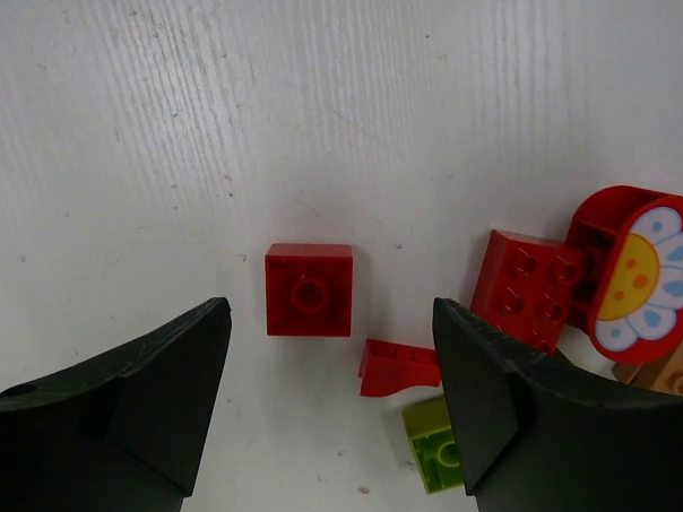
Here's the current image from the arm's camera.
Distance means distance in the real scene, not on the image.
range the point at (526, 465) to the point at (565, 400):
1.8 cm
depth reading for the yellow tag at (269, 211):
not found
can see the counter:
yes
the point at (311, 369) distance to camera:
19.6 cm
